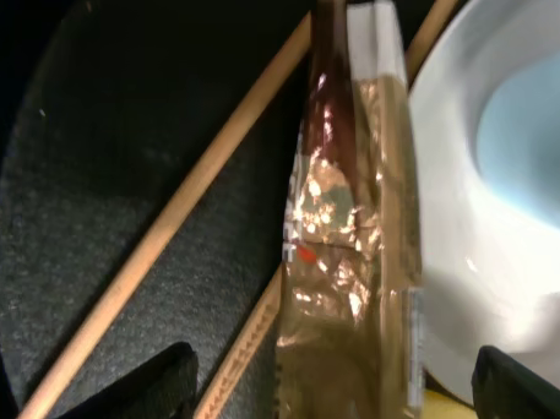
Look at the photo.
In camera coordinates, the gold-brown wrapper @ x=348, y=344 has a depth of 11 centimeters.
